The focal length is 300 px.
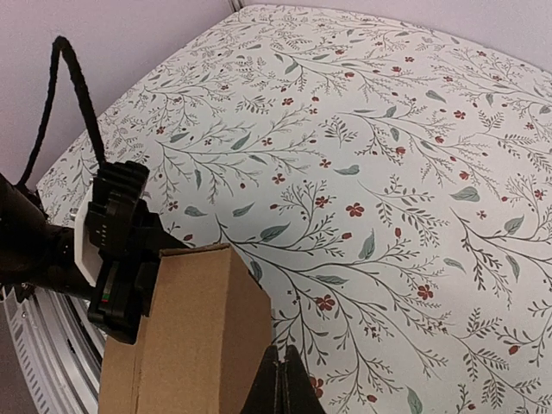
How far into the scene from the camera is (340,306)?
23.8cm

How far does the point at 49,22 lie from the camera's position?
38.4 cm

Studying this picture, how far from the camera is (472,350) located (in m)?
0.186

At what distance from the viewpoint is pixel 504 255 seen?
8.55 inches

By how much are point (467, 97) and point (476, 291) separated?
10.46 inches

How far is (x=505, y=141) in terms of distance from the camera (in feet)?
0.915

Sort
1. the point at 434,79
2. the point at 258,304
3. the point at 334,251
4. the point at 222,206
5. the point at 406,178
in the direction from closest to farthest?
1. the point at 258,304
2. the point at 334,251
3. the point at 406,178
4. the point at 222,206
5. the point at 434,79

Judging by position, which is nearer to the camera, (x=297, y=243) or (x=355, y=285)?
(x=355, y=285)

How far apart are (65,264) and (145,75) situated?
595 mm

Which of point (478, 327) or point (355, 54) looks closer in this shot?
point (478, 327)

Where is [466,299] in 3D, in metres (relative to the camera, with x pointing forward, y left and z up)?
(0.210, -0.164, -0.082)

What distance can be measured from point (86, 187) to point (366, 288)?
17.29 inches

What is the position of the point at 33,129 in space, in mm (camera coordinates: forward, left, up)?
(462, 519, 161)

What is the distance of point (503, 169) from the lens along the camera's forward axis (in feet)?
0.859

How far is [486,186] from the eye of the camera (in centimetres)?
25.8

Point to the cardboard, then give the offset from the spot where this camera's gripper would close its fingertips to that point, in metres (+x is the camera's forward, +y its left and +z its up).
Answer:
(185, 337), offset (0.042, 0.048, -0.015)

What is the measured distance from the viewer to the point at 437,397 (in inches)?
6.90

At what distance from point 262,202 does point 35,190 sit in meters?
0.557
